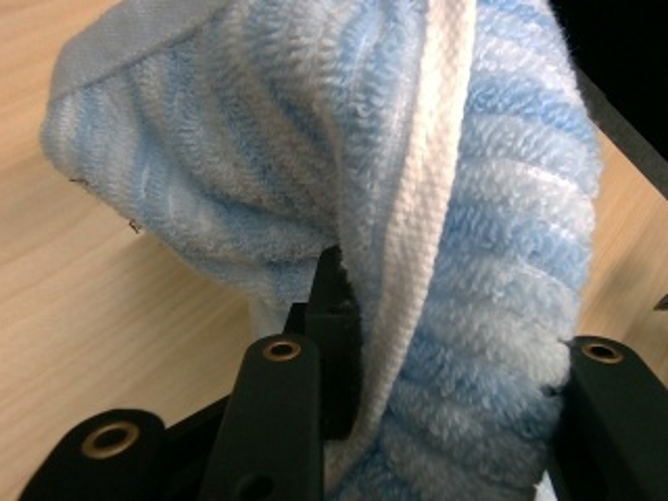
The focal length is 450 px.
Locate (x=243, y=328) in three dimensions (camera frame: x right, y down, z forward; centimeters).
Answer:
(-4.3, 3.8, 22.3)

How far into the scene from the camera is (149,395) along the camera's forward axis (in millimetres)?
203

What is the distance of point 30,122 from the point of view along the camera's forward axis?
0.752ft

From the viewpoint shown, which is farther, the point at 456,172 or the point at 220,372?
the point at 220,372

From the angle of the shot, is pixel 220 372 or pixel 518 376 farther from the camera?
pixel 220 372

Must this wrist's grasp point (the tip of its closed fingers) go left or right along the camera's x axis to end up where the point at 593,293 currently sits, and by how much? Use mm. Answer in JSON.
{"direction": "right", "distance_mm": 156}

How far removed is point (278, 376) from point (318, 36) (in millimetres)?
53

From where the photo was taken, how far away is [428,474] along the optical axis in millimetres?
67

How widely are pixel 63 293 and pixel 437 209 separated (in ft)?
0.646

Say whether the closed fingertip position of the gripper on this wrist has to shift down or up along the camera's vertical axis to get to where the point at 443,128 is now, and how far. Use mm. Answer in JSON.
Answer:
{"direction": "up", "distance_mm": 24}

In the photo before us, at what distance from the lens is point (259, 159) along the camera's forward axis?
0.296ft

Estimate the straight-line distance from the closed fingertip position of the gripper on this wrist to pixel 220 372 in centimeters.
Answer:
13.5

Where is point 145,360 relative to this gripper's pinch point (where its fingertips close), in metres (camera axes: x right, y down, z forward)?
(-0.103, 0.042, 0.096)

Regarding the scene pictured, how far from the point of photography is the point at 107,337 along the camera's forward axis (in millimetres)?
206

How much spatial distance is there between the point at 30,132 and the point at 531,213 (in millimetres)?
244

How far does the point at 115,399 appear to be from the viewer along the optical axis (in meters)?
0.199

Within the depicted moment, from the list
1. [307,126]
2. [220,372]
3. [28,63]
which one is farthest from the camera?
[28,63]

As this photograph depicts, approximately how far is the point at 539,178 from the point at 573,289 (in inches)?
0.68

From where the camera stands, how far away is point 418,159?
2.59 inches

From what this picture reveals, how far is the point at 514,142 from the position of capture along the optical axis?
0.214 ft

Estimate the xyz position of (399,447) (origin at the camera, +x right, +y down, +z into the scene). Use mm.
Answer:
(10, 31, 71)

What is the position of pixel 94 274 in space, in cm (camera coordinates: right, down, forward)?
(-10.8, 1.1, 21.4)

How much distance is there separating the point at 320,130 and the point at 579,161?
0.042 meters

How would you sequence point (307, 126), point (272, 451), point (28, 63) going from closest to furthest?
point (272, 451), point (307, 126), point (28, 63)

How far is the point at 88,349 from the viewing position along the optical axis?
0.203 m

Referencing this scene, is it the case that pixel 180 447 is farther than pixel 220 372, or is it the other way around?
pixel 220 372
